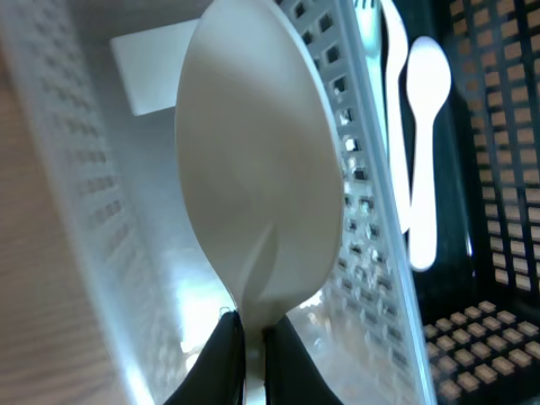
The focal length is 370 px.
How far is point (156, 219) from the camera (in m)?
0.220
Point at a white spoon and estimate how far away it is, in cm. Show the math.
Pixel: (426, 71)
Endpoints: (429, 37), (429, 267)
Size in pixels = 267 - 37 = 230 px
Physical size ≈ 15.7 cm
Depth = focal length × physical size / size in pixels = 370 × 15.7 / 230 = 25.3 cm
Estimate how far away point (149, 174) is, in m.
0.217
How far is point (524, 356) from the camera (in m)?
0.210
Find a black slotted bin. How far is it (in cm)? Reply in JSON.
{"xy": [512, 288], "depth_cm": 24.8}
